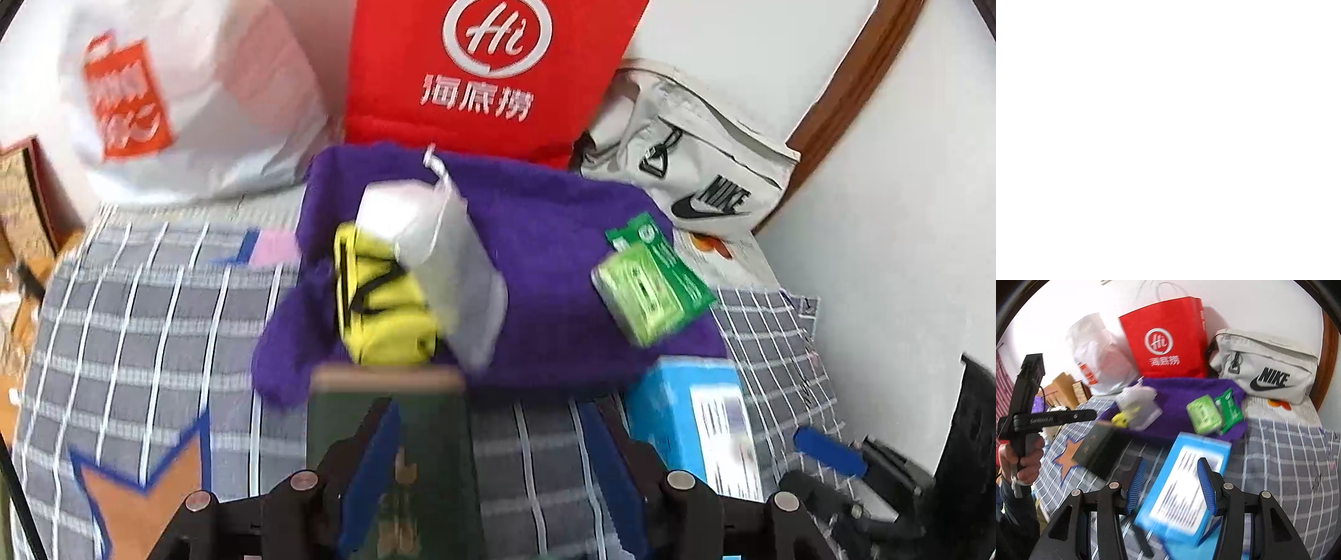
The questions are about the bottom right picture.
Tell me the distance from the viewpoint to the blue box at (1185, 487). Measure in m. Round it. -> 0.16
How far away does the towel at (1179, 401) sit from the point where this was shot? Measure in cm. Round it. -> 36
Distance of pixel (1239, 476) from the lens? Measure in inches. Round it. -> 8
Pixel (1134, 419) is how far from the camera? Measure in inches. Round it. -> 12
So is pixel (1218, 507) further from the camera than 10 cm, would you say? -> no
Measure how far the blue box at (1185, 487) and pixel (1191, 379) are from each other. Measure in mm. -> 300
